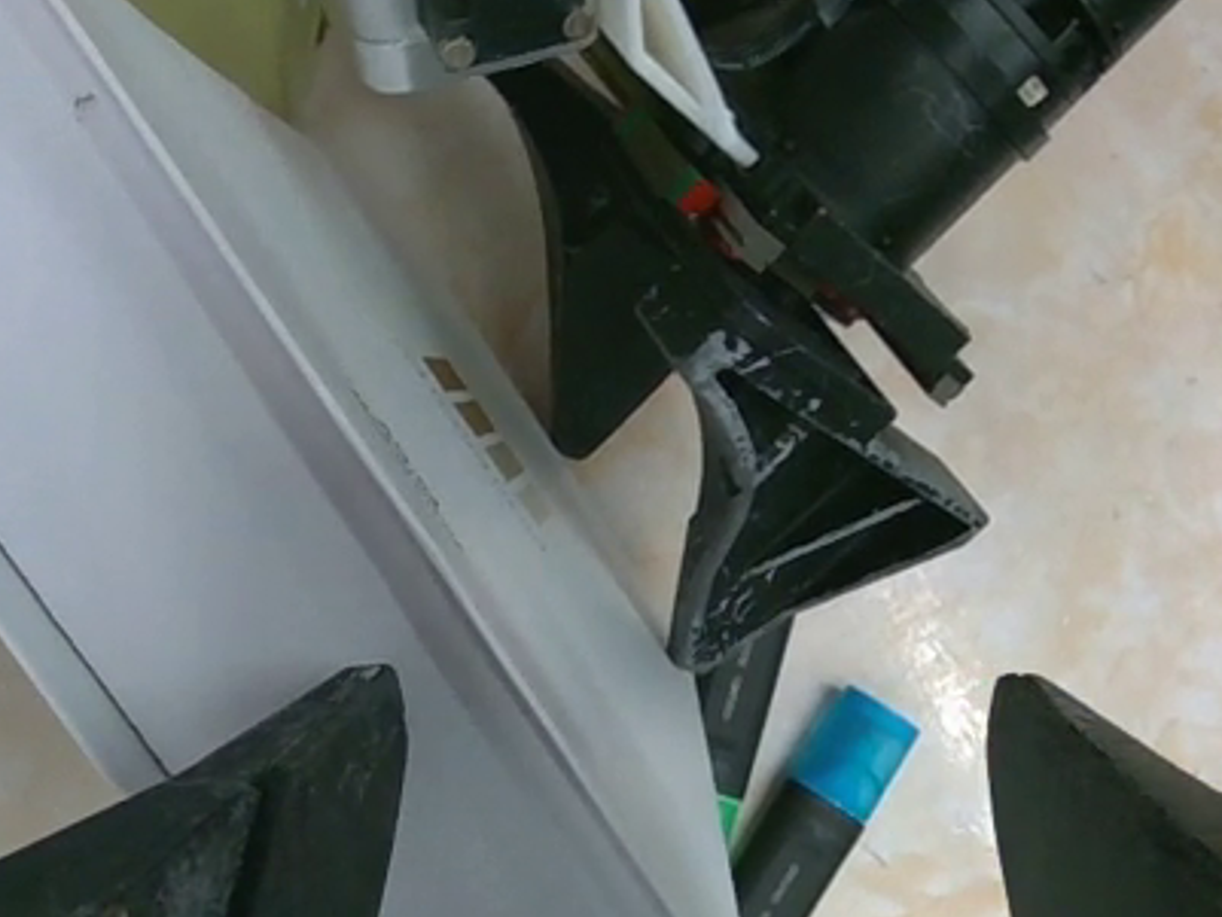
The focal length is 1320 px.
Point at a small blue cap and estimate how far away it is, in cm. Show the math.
Position in the image: (857, 750)
Edge pixels: (824, 801), (882, 704)
Apparent size = √((882 - 824)² + (801 - 704)²) = 113 px
Real size ≈ 3.2 cm
Distance = focal length · real size / apparent size = 1320 · 3.2 / 113 = 37.4 cm
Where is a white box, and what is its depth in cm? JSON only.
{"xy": [211, 449], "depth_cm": 14.8}
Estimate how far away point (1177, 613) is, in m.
0.424
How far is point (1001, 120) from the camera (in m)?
0.253
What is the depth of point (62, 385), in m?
0.146
